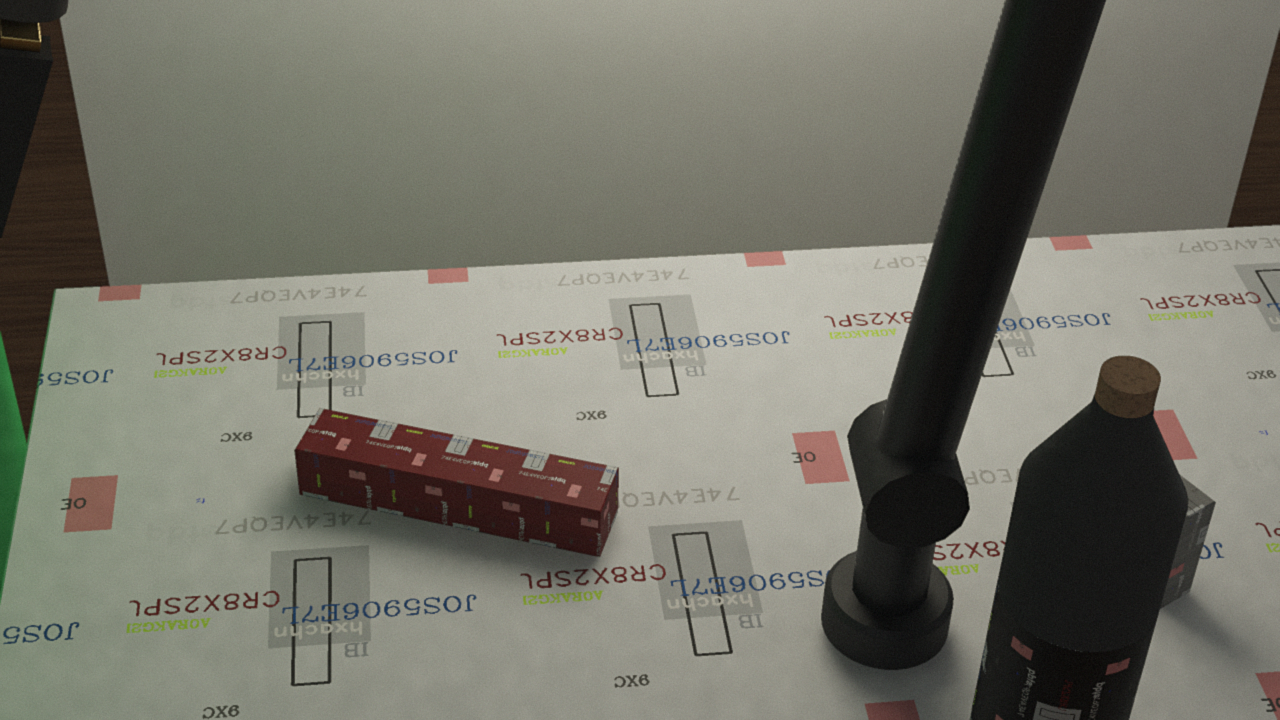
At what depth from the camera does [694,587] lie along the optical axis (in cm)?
128.7

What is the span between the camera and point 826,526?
133.4cm

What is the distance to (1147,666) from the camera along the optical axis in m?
1.24

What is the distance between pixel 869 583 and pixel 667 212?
72.2cm

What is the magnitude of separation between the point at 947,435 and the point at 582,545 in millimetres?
286

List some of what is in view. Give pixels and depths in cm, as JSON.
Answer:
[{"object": "box", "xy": [458, 481], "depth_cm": 129.7}]

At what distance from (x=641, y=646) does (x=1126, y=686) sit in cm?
31.6

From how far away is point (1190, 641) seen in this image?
1.26 meters

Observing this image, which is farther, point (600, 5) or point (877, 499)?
point (600, 5)

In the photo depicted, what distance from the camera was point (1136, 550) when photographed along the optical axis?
998mm

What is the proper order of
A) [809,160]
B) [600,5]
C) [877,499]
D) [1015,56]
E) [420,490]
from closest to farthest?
1. [1015,56]
2. [877,499]
3. [420,490]
4. [600,5]
5. [809,160]

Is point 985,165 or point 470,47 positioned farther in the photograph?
point 470,47

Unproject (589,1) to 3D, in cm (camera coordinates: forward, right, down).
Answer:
(171.7, -4.4, -31.4)

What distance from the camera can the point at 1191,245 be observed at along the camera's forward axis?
62.84 inches

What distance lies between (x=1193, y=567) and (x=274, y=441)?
24.91 inches

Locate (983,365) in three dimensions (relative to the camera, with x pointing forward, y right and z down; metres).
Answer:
(1.111, 0.194, 0.003)

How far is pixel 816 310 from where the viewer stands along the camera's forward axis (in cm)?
151.8

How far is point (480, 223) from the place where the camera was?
1854 millimetres
